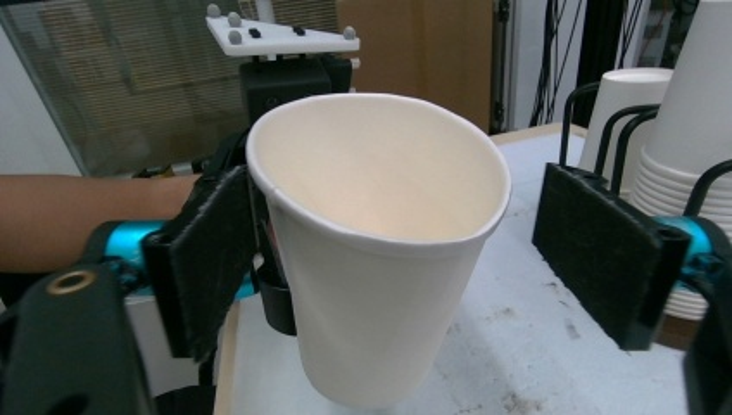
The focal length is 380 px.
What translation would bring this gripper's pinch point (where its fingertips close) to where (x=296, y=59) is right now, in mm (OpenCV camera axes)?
(-46, -84, 85)

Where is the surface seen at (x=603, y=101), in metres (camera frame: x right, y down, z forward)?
(0.201, -0.089, 0.315)

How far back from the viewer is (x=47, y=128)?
5.700 ft

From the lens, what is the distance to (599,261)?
0.254ft

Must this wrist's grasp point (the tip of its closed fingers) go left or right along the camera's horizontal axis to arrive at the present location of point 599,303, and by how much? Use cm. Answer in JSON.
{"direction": "right", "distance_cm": 4.0}

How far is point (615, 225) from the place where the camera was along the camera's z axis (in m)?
0.073

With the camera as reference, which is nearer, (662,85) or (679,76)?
(679,76)

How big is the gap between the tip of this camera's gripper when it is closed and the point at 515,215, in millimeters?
328

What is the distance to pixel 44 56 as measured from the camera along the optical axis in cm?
162.9

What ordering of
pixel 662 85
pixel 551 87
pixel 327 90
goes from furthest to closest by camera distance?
pixel 551 87 → pixel 662 85 → pixel 327 90

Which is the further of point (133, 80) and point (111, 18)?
point (133, 80)

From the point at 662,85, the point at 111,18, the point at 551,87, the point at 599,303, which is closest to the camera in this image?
the point at 599,303

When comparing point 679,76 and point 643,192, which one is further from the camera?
point 643,192

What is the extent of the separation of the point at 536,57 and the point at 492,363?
6.403 ft

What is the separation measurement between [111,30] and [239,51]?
75.63 inches

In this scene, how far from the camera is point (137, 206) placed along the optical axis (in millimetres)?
303

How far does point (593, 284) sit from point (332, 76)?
0.167 meters

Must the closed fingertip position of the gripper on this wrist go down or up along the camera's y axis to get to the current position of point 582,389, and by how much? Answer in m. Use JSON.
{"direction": "down", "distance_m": 0.104}

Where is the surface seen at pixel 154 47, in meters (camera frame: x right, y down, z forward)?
(-0.957, -0.721, 1.689)

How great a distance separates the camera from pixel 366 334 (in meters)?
0.114

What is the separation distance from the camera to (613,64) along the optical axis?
129.0cm

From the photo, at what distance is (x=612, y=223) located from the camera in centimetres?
7.4

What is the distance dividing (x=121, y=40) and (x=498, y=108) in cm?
186.0

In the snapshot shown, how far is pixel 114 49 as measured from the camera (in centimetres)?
166.1

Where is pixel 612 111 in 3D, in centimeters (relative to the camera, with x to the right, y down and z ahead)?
(20.4, -7.9, 30.9)

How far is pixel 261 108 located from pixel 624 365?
268 mm
